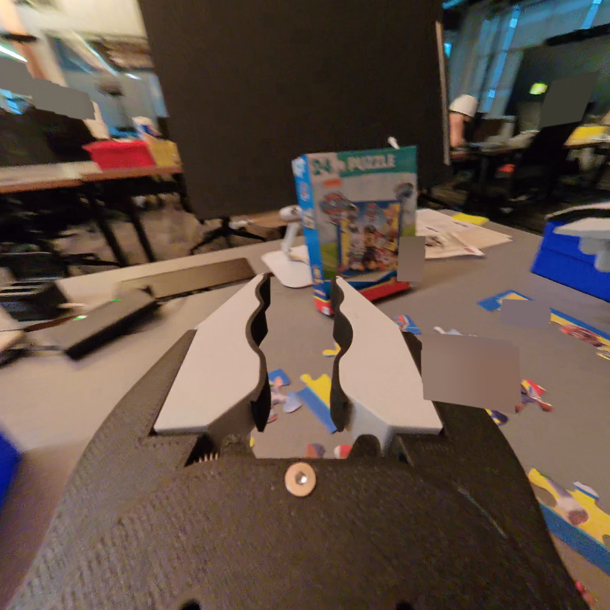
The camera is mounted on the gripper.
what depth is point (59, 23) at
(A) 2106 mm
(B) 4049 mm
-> B
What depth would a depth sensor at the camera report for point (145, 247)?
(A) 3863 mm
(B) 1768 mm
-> B
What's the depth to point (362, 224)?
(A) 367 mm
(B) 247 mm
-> A
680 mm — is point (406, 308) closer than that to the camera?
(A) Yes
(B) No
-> A
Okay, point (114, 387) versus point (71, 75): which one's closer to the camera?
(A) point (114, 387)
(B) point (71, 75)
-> A
